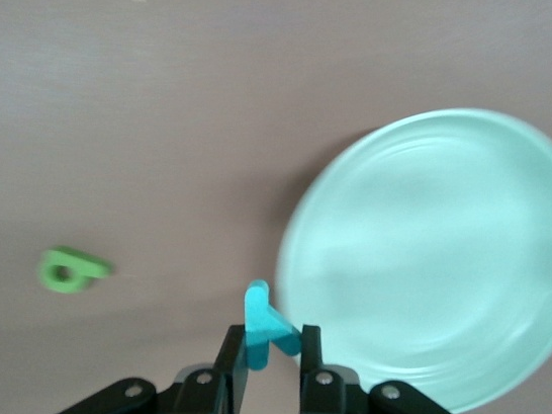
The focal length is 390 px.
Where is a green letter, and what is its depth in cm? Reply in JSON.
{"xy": [70, 270], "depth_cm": 22.7}
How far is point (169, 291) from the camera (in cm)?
23.8
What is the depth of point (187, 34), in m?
0.212
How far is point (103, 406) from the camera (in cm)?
10.4
